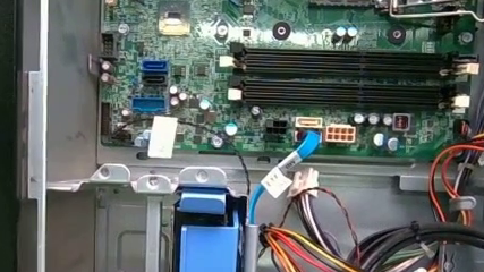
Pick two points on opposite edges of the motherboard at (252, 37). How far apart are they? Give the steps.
Real size ≈ 24.3 cm
Edge pixels: (102, 34), (474, 42)
Size in the image = sqrt((474 - 102)^2 + (42 - 34)^2) = 372 px
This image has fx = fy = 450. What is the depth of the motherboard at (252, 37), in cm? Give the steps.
Depth = focal length * real size / size in the image = 450 * 24.3 / 372 = 29.4 cm
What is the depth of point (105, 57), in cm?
29.4
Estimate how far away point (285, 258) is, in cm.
25.9
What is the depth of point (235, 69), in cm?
29.2
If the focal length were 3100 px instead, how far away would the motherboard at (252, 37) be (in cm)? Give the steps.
Depth = focal length * real size / size in the image = 3100 * 24.3 / 372 = 202.5 cm
